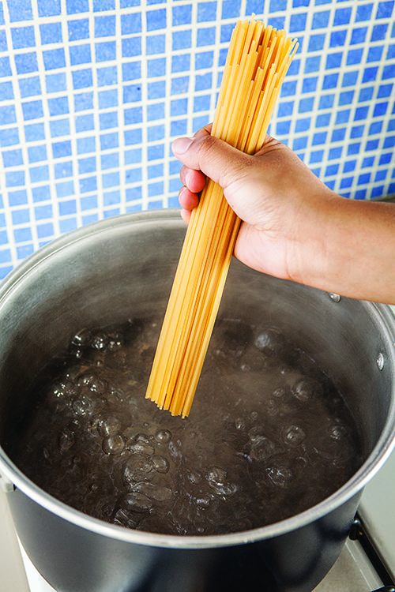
Which has the lower depth value, the bundle of dry spaghetti or point (263, 362)?
(A) point (263, 362) (B) the bundle of dry spaghetti
(B) the bundle of dry spaghetti
What depth would a depth sensor at the camera report for point (44, 351)?
(A) 146.9 cm (B) 67.5 cm
(B) 67.5 cm
Say the depth of point (169, 216).
(A) 66.4 cm (B) 160.6 cm (C) 103.2 cm
(A) 66.4 cm
